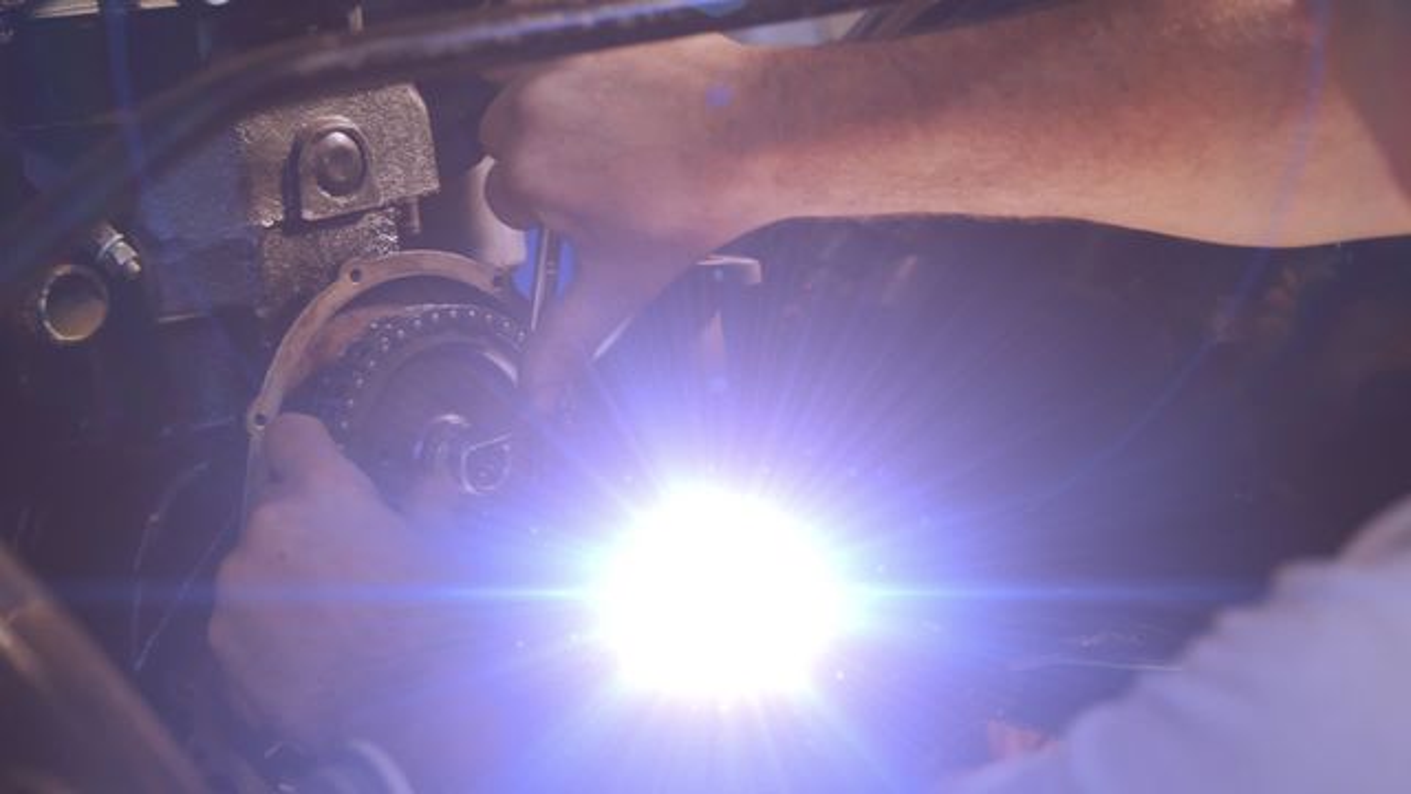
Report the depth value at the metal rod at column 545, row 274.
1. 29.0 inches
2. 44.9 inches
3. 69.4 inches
2
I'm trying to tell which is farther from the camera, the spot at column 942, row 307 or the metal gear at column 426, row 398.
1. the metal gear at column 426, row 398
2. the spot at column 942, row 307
2
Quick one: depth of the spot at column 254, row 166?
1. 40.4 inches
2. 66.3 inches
1
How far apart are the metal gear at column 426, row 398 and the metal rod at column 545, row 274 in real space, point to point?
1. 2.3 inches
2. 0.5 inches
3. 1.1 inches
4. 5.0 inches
4
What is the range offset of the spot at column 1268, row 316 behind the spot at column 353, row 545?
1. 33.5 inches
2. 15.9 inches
2
